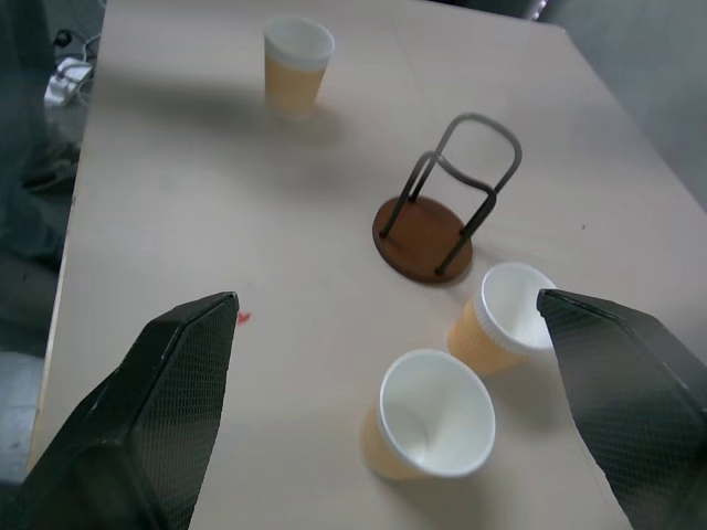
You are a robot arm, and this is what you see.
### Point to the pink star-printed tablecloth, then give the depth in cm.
Not in frame

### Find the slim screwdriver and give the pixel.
Slim screwdriver not visible

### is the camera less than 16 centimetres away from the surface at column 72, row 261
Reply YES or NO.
NO

